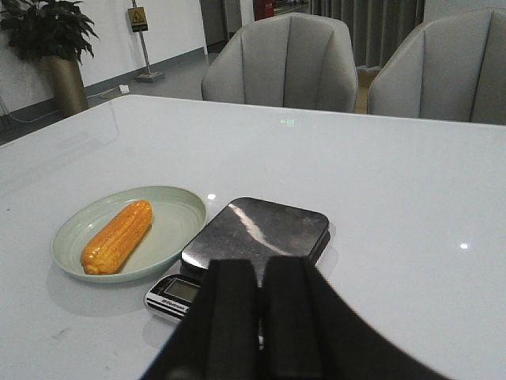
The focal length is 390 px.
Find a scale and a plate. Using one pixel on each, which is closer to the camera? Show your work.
Scale: at (255, 229), depth ≈ 45.8 cm
Plate: at (179, 213), depth ≈ 55.9 cm
Compare the depths: 45.8 < 55.9
Closer: scale
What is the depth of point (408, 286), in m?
0.41
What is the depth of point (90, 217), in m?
0.56
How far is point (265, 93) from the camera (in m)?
1.27
